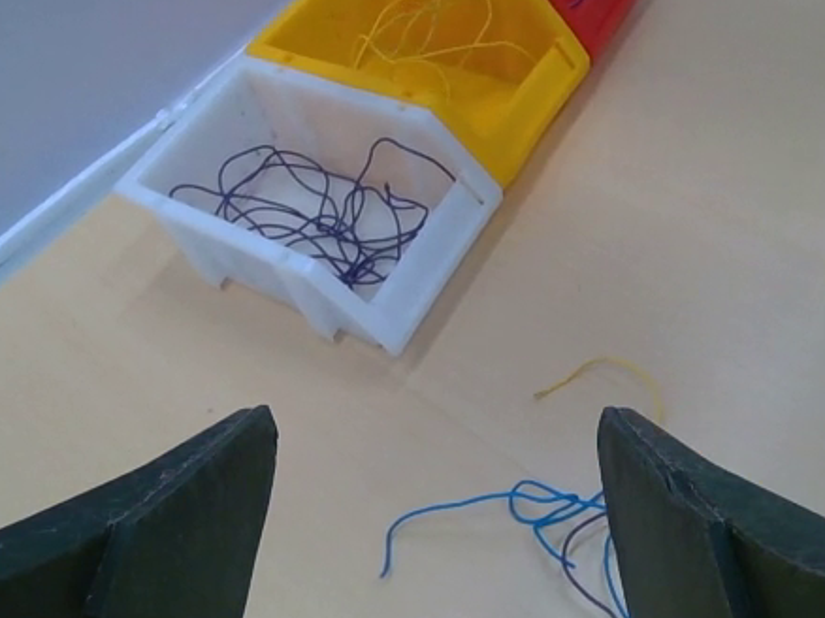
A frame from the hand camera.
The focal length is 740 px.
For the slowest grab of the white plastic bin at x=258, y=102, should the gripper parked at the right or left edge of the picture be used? Right.
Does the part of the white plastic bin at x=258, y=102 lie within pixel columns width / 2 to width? No.
